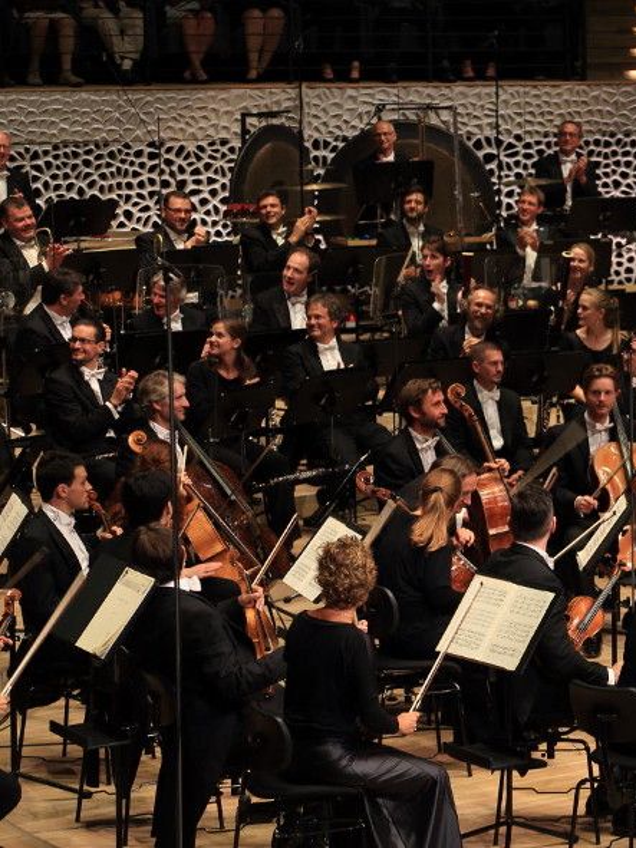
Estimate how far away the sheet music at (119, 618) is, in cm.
1360.9
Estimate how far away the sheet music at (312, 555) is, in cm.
1471.9
